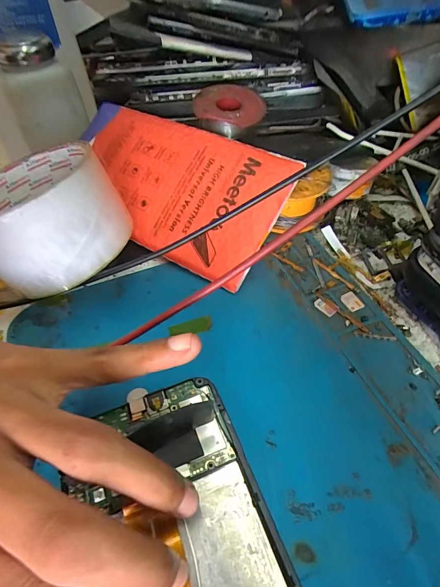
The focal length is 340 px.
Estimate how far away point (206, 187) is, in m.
0.226
